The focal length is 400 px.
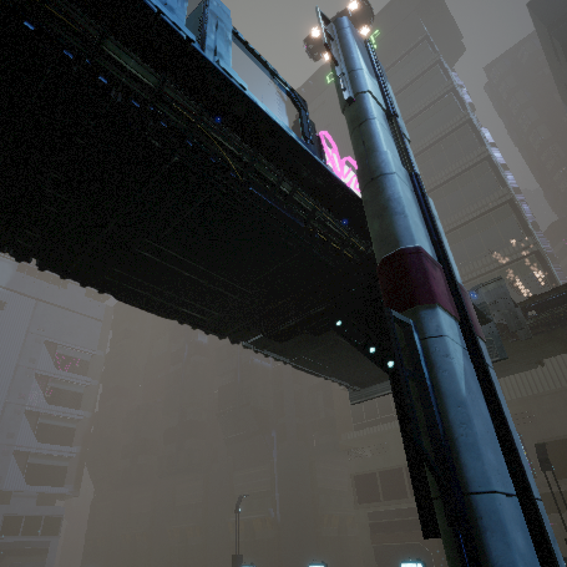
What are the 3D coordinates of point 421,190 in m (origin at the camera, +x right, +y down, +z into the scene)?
(2.72, -1.82, 8.18)

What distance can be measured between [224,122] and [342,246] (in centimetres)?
336

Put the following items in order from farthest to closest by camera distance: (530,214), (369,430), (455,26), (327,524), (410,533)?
(455,26), (530,214), (327,524), (369,430), (410,533)

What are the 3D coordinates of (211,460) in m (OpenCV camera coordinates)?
(-9.61, 23.40, 50.77)

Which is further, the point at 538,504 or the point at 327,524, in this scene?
the point at 327,524

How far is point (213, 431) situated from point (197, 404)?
4292 mm

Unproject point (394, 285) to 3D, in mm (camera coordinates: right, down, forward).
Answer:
(1735, 61, 6403)

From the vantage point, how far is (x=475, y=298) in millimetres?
17014

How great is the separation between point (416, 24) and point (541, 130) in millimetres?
43347

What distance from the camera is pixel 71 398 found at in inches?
2558

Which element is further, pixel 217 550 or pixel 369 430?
pixel 217 550

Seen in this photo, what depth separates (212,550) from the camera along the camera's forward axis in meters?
44.3

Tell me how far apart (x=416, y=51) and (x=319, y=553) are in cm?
6148

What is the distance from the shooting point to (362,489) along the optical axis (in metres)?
35.7

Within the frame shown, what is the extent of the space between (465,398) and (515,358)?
61.4 feet

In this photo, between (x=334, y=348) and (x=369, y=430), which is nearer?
(x=334, y=348)

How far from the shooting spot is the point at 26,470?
55637mm

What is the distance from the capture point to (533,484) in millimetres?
5771

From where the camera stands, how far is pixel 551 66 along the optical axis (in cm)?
4341

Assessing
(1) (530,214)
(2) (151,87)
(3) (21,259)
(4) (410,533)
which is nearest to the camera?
(2) (151,87)

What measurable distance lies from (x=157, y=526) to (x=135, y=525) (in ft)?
17.8

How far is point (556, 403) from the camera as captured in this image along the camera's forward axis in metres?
28.7

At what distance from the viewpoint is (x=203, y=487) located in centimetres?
4867
